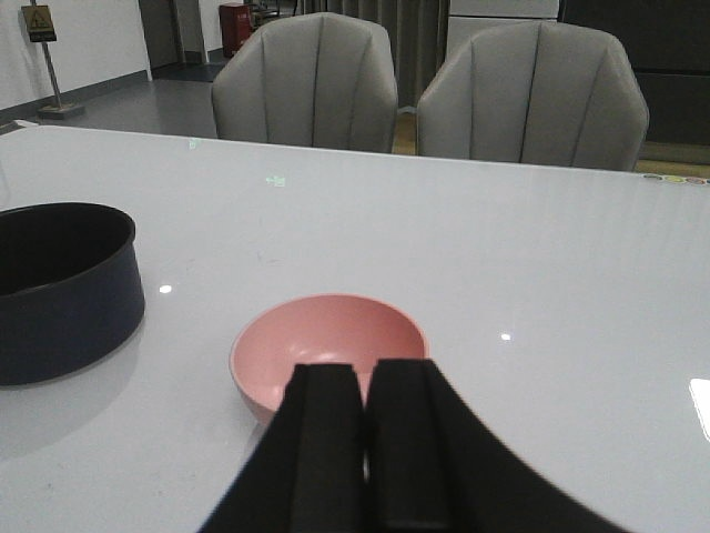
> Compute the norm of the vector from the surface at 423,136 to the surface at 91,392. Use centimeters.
94.9
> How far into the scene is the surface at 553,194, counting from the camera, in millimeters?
756
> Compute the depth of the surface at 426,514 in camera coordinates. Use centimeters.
7.8
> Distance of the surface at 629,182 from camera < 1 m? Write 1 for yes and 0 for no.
1
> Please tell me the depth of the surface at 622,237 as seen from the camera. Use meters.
0.644
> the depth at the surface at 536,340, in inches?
18.7
